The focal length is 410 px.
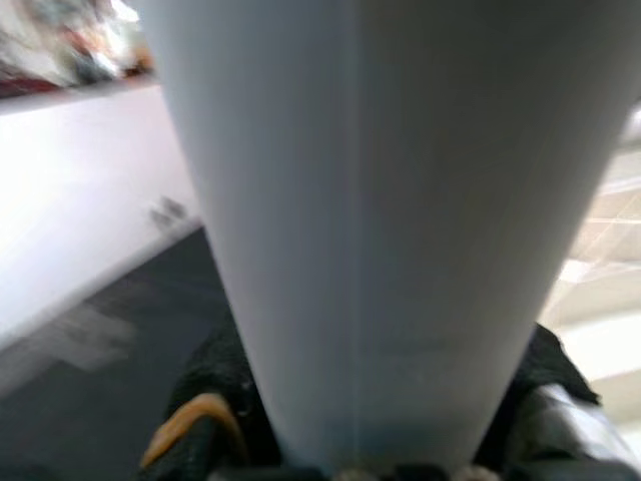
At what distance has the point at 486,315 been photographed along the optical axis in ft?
0.180

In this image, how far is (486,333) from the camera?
0.058m

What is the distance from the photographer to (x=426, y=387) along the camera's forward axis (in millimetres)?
63

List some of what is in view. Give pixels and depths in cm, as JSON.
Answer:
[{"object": "leg", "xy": [371, 199], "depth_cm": 4.4}]

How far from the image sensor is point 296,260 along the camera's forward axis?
5.1 cm

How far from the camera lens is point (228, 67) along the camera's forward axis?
0.130 ft

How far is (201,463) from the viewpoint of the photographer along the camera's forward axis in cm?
6.1

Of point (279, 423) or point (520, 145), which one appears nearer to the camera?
point (520, 145)

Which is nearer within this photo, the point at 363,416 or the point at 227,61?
the point at 227,61

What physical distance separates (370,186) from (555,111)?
19mm

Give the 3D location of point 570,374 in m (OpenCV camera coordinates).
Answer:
(0.044, 0.024, 0.071)

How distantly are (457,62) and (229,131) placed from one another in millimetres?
24

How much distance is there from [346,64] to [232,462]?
6.1 centimetres

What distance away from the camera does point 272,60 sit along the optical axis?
38 mm

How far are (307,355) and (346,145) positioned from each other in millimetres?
34

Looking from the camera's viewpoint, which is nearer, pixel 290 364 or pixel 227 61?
pixel 227 61

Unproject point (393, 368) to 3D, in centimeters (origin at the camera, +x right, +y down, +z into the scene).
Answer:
(1.1, 1.9, 6.0)

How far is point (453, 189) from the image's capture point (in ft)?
0.140
